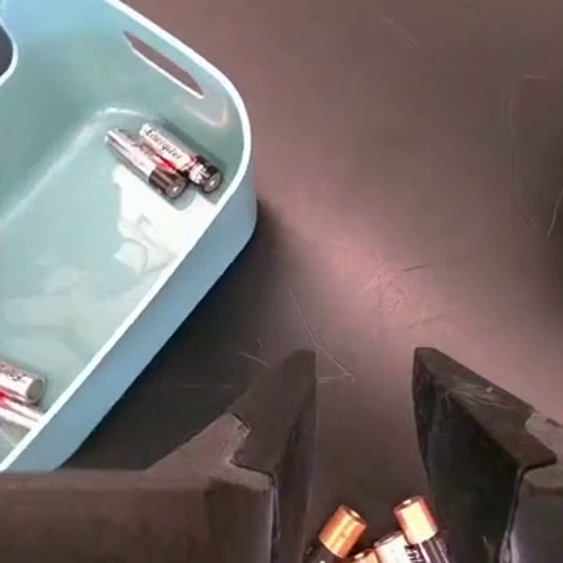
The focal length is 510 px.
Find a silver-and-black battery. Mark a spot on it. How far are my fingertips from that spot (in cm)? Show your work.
Where the fingertips would meet: at (360, 373), depth ≈ 10.9 cm
Silver-and-black battery: at (138, 155), depth ≈ 26.2 cm
Forward = object depth − fingertip depth = 26.2 − 10.9 = 15.3 cm
Right of the fingertips ≈ -10.0 cm
Down from the fingertips ≈ -8.6 cm
Straight-line distance = √(forward² + right² + down²) = √(15.3² + (-10.0)² + (-8.6)²) = 20.2 cm
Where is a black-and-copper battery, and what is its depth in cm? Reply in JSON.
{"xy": [343, 530], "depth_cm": 21.6}
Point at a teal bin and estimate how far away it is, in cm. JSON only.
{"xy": [22, 257], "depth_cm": 26.9}
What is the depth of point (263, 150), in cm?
27.2
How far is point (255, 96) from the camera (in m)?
0.28
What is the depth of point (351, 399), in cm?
23.8
